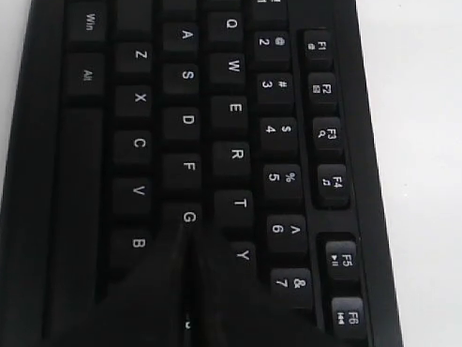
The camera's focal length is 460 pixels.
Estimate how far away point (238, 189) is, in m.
0.17
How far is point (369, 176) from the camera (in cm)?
17.8
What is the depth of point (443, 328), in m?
0.19
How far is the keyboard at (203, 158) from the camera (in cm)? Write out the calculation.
Real size ≈ 14.4 cm
Opposite edges: (9, 154), (376, 163)
Size in pixels = √((376 - 9)² + (163 - 154)²) = 367 px
Depth = focal length · real size / size in pixels = 460 · 14.4 / 367 = 18.0 cm
